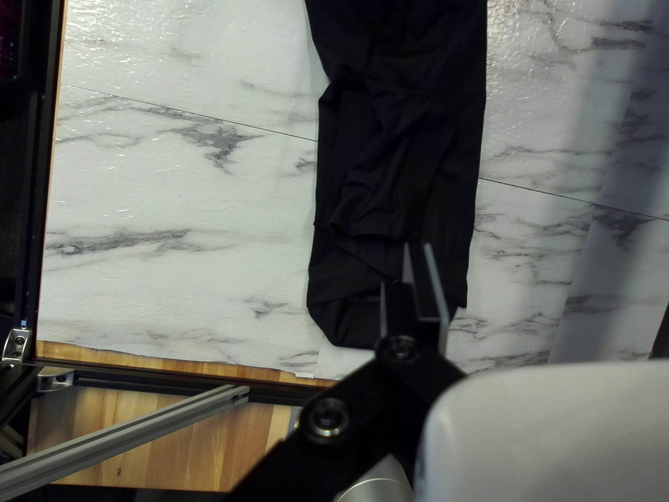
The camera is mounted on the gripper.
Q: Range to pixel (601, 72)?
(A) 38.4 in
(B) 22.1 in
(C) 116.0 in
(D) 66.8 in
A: (B) 22.1 in
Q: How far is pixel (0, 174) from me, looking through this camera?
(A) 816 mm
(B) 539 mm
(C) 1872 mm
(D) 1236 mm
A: (D) 1236 mm
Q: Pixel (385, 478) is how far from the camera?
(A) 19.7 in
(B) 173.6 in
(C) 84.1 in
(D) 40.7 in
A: (A) 19.7 in
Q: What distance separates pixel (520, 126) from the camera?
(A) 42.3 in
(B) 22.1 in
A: (B) 22.1 in
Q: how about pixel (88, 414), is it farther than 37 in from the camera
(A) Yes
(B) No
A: (B) No
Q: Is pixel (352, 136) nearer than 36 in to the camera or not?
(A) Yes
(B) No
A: (A) Yes
